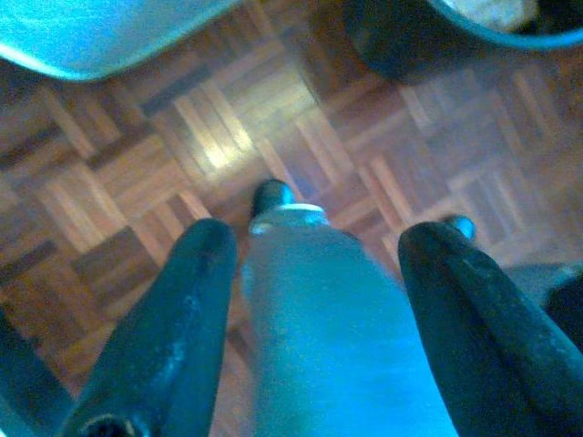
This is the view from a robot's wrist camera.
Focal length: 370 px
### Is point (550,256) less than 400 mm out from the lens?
No

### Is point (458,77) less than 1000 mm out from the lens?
Yes

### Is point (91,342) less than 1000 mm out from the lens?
Yes

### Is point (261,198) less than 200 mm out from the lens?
No

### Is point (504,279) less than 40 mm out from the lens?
No

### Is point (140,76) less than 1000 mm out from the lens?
Yes

